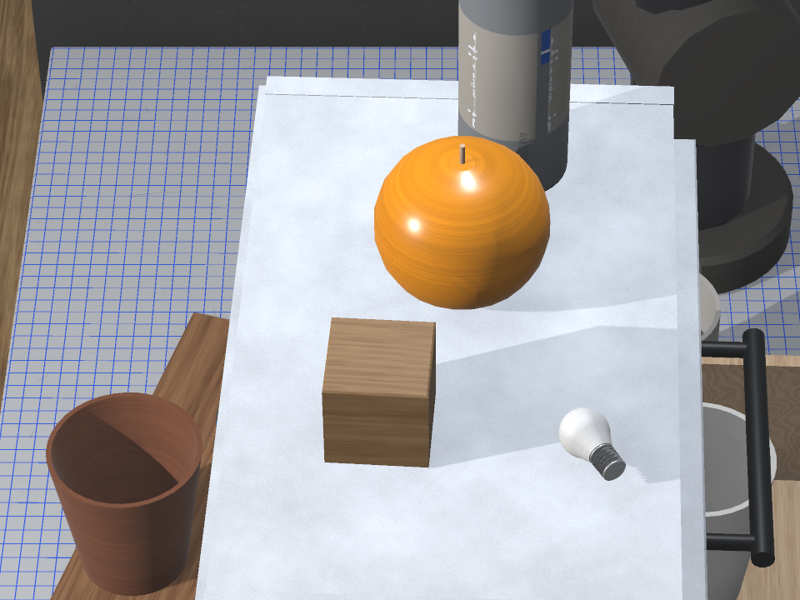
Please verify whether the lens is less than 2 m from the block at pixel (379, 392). Yes.
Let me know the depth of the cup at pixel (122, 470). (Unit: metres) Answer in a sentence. The camera is 1.88 m from the cup at pixel (122, 470).
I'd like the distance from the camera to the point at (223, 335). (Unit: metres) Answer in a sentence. It's 2.01 m away.
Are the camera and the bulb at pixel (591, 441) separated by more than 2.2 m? No.
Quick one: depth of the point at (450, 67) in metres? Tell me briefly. Approximately 2.20 m.
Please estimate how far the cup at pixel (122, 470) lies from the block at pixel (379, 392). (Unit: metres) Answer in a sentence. I'd say 0.55 m.
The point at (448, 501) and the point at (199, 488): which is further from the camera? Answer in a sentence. The point at (199, 488) is the more distant one.
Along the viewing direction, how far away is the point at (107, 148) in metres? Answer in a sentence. It's about 2.14 m away.
